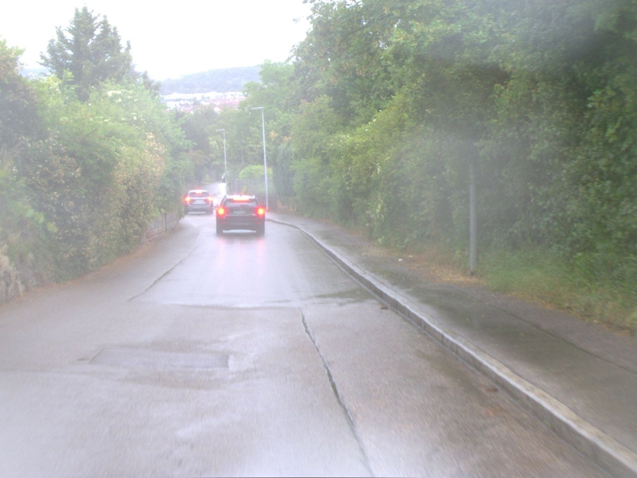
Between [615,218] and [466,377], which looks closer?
[466,377]

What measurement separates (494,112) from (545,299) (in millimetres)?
4606

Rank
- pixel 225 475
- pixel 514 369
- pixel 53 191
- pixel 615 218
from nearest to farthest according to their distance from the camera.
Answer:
pixel 225 475 < pixel 514 369 < pixel 615 218 < pixel 53 191

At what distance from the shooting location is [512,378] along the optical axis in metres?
10.7

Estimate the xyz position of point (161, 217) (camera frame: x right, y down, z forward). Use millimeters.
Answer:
(-4835, -648, 41940)

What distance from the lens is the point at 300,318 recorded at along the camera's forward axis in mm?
16318

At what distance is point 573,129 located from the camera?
15.4m

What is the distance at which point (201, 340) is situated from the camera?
14.1 meters

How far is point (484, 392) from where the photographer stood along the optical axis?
10.6 m

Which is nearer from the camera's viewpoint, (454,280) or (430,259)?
(454,280)

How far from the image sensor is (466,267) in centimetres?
2340

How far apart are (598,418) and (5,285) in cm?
1119

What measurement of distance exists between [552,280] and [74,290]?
24.0ft

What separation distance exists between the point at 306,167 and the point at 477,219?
4098 cm

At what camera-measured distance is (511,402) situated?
10044 millimetres

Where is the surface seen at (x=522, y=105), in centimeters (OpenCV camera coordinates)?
(272, -177, 1828)

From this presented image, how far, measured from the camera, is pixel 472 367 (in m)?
12.0

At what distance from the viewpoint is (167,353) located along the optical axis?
1247 centimetres

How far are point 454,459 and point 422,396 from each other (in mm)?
2370

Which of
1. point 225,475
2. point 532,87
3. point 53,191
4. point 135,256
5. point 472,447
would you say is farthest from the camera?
point 135,256

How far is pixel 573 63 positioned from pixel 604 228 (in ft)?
6.30

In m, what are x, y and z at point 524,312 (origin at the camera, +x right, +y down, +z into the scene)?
(2.34, 0.83, 15.58)

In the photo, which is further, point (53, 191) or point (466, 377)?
point (53, 191)
